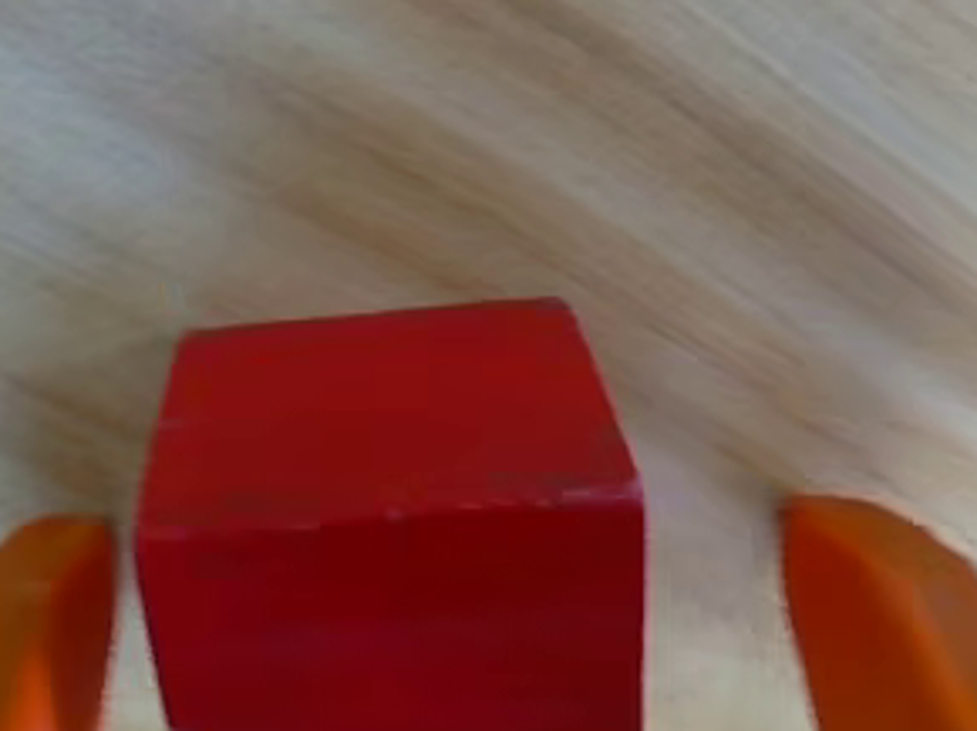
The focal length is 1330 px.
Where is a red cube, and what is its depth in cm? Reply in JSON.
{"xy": [392, 503], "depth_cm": 10.1}
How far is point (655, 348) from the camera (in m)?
0.138
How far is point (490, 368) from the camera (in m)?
0.119
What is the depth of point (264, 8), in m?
0.121
